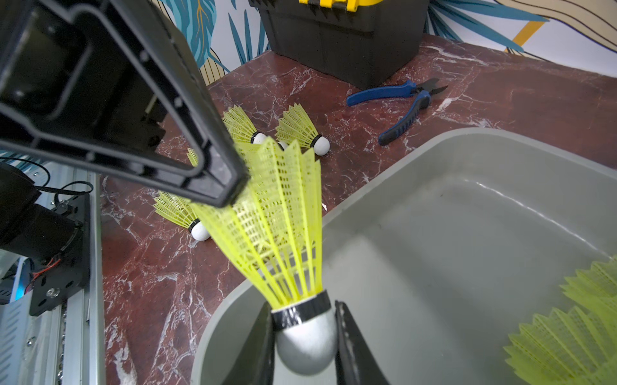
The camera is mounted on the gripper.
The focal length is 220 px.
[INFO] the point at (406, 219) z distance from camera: 0.247 m.
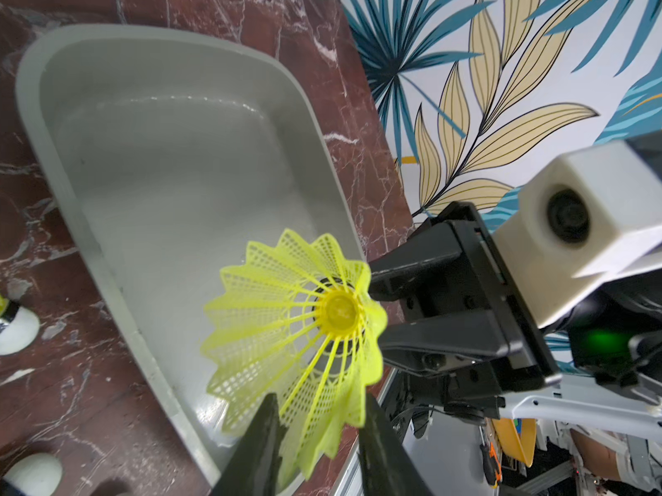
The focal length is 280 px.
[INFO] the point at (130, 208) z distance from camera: 0.218 m.
